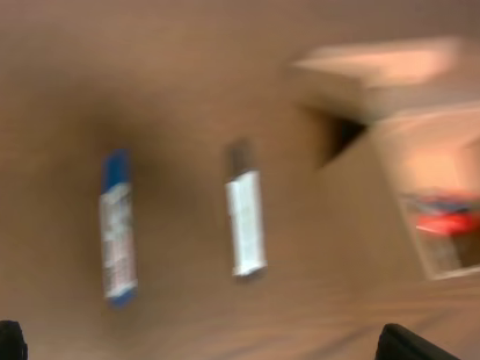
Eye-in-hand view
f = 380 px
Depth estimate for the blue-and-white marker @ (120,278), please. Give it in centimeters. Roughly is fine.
I'd estimate 33 cm.

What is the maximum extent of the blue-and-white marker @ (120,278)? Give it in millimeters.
That's around 143 mm.

